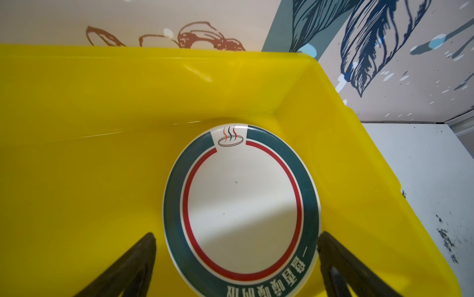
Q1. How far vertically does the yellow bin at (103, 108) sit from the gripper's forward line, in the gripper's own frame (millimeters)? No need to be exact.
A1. 46 mm up

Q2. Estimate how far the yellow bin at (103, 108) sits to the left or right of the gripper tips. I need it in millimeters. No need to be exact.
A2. 123 mm left

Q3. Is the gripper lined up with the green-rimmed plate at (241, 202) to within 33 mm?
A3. No

